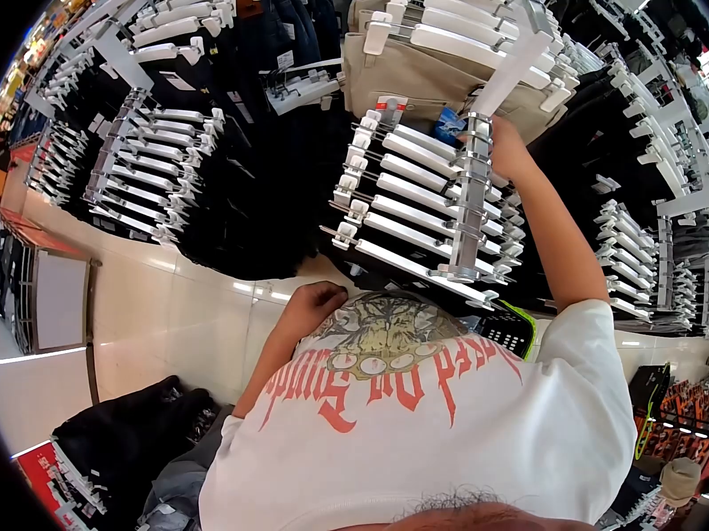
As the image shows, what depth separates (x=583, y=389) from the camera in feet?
0.506

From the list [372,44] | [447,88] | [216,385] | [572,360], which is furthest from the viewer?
[216,385]

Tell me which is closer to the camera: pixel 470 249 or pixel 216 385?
pixel 470 249

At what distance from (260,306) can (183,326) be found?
0.593 m

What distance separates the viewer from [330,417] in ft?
0.640

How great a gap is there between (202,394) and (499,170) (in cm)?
188.1

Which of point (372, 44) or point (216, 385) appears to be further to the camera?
point (216, 385)

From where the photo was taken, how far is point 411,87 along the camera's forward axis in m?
0.323

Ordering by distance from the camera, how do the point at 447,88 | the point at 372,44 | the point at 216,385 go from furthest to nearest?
the point at 216,385 > the point at 447,88 > the point at 372,44

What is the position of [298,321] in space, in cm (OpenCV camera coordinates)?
(-8.9, 8.8, 41.6)

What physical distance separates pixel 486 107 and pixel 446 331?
30.1 cm

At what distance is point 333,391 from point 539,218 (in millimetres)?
353

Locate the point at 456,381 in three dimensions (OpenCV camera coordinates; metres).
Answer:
(0.086, 0.100, 0.206)

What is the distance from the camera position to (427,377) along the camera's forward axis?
218 millimetres

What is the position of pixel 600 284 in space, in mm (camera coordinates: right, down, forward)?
(353, 31, 269)

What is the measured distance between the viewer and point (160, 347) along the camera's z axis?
5.235 ft

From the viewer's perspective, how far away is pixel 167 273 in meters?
1.523

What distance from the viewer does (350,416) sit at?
191mm

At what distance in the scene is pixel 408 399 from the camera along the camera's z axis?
0.641ft

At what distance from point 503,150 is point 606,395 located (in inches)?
13.70

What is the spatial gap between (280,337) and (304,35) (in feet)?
2.120

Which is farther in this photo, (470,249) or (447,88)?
(447,88)

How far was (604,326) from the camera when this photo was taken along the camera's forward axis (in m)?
0.224
